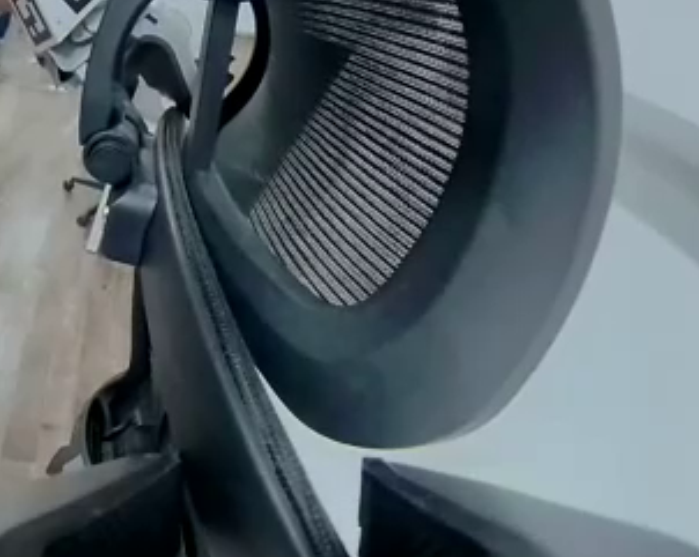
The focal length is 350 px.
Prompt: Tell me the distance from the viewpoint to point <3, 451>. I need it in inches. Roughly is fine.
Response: 24

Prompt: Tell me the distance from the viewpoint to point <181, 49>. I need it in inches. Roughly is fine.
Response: 11

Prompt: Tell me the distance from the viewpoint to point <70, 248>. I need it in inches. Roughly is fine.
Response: 52

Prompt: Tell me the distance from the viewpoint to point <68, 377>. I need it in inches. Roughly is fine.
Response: 36

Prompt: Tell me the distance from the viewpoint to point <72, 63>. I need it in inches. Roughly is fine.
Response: 8

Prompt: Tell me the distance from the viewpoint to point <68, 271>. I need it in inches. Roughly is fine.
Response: 49

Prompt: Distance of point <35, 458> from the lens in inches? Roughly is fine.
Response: 26

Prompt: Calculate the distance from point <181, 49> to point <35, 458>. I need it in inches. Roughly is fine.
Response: 43

